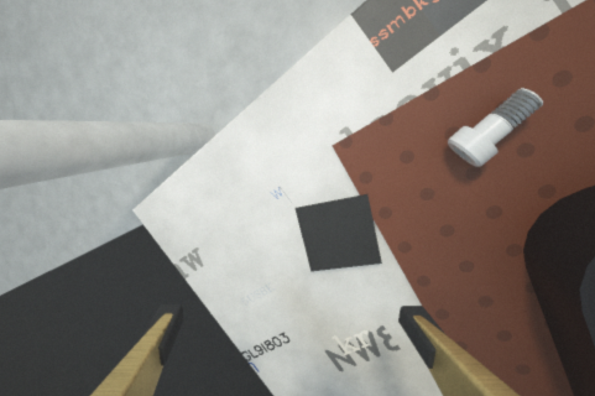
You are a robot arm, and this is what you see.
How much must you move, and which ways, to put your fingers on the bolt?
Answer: right 12.3 centimeters / up 7.6 centimeters / forward 6.8 centimeters
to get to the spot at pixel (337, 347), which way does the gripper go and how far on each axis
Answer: right 5.3 centimeters / down 11.7 centimeters / forward 10.2 centimeters
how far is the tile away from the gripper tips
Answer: roughly 11.4 centimeters
